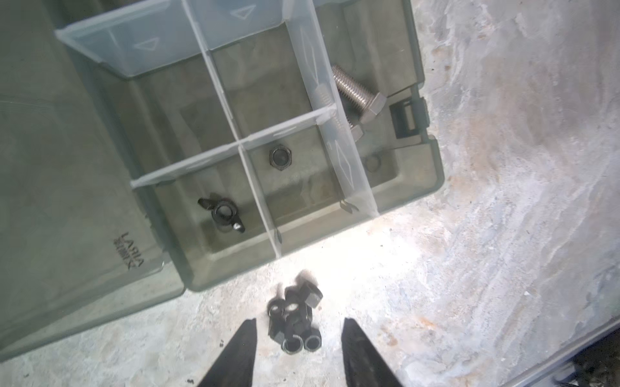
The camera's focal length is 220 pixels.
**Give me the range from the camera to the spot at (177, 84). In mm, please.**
165 millimetres

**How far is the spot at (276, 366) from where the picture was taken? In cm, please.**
22.1 centimetres

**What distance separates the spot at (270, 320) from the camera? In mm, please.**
207 millimetres

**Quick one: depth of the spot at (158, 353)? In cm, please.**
20.1 centimetres

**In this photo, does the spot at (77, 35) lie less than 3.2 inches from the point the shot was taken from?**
Nope

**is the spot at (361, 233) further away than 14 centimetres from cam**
Yep

